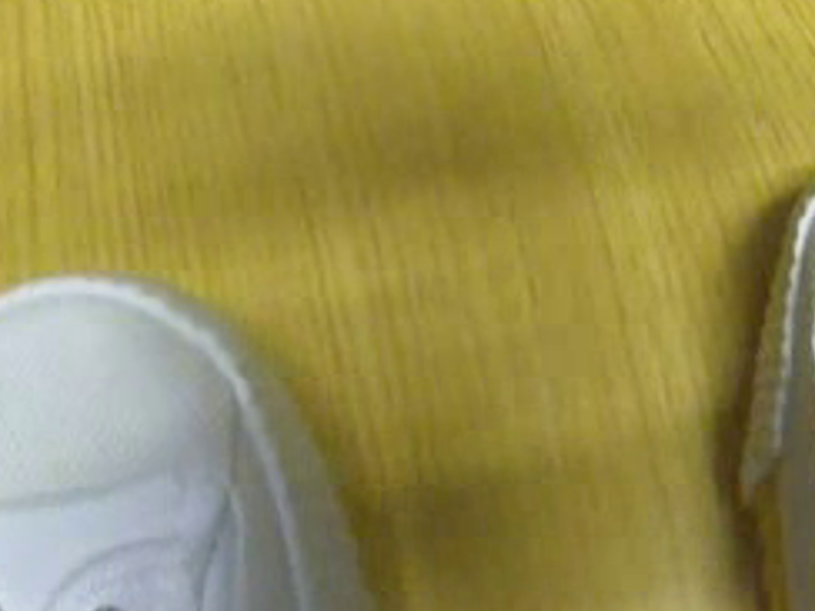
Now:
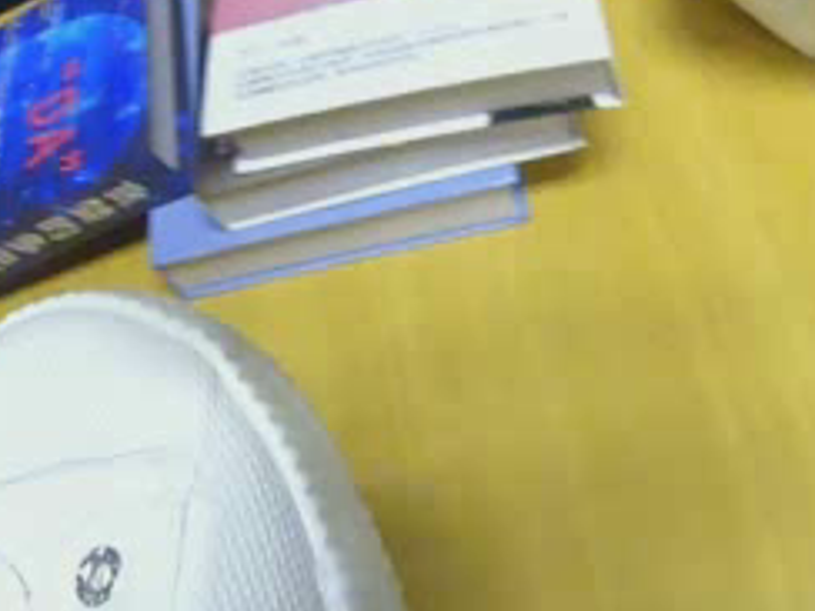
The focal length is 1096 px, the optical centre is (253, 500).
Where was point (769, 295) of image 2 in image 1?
out of view
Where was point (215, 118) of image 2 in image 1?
out of view
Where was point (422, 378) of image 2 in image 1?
out of view
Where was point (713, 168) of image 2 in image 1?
out of view
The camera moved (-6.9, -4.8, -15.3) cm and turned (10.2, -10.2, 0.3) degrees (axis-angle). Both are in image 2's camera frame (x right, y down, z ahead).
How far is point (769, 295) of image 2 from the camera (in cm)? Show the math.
Match in image 1: out of view, so can't triangulate
Estimated depth ~ 37.5 cm
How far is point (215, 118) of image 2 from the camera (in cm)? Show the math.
Match in image 1: out of view, so can't triangulate
Estimated depth ~ 40.5 cm
